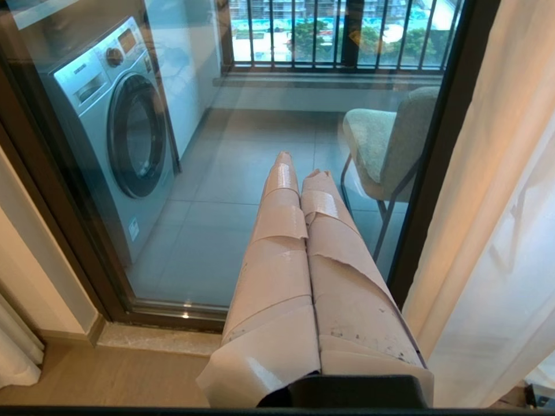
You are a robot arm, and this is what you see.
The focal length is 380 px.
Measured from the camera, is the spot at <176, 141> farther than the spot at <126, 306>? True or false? False.
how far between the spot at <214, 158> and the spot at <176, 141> 9 centimetres.
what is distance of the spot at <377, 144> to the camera 77 centimetres.
